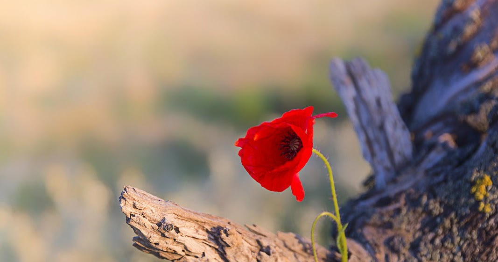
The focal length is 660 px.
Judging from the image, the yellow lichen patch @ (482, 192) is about 2.4 cm long.
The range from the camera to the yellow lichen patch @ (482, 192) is 44.9 cm.
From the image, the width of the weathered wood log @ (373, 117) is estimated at 3.9 cm.
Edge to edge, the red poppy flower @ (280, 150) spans 5.6 cm.
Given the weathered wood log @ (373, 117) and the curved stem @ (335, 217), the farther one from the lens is the weathered wood log.
